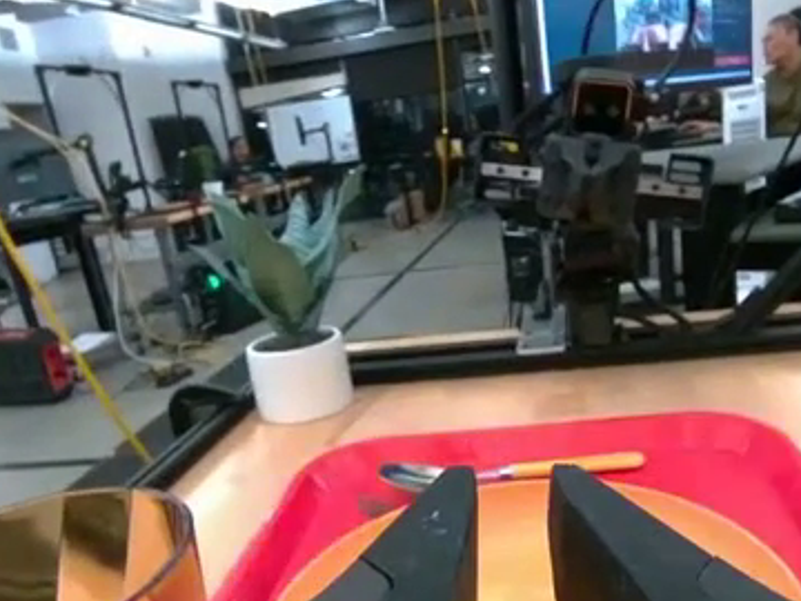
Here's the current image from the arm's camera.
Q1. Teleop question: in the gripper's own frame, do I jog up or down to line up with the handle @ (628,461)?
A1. down

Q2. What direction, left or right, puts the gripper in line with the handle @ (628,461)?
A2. right

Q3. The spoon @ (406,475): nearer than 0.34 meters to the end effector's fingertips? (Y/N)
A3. N

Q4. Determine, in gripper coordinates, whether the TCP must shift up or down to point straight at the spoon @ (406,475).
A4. down

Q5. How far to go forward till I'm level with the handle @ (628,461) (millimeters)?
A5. 374

